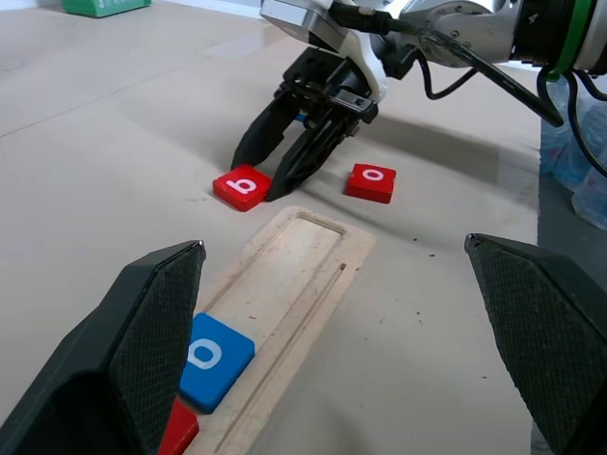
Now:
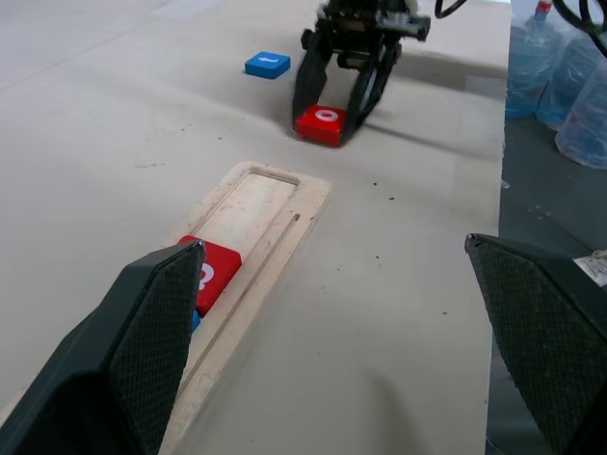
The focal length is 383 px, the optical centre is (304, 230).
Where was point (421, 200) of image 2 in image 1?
[461, 260]
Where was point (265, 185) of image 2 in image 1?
[311, 231]
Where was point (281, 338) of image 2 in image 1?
[328, 387]
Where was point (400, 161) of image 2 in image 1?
[440, 219]
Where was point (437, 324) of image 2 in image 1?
[479, 388]
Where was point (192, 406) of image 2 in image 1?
[242, 448]
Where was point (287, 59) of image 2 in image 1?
hidden
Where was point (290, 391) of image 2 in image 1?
[336, 443]
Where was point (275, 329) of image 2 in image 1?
[321, 377]
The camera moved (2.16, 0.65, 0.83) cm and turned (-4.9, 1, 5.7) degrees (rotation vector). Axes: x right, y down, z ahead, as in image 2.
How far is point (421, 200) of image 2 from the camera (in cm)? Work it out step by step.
In image 1: (461, 260)
Lens distortion: small
Corrected for the turn = (461, 260) rotated by (4.9, -1, -5.7) degrees = (454, 212)
Parallax in x = 454 - 421 = 33 px
Pixels from centre = 454 - 304 = 150 px
Depth = (focal length · move right - pixels from centre · move ahead) / parallax = (383 · 2.16 - 150 · 0.83) / 33 = (827.28 - 124.5) / 33 = 702.78 / 33 = 21.3 cm
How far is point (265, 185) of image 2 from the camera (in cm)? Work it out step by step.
In image 1: (311, 231)
Lens distortion: small
Corrected for the turn = (311, 231) rotated by (4.9, -1, -5.7) degrees = (303, 198)
Parallax in x = 303 - 265 = 38 px
Pixels from centre = 303 - 304 = -1 px
Depth = (focal length · move right - pixels from centre · move ahead) / parallax = (383 · 2.16 - (-1) · 0.83) / 38 = (827.28 - (-0.83)) / 38 = 828.11 / 38 = 21.8 cm
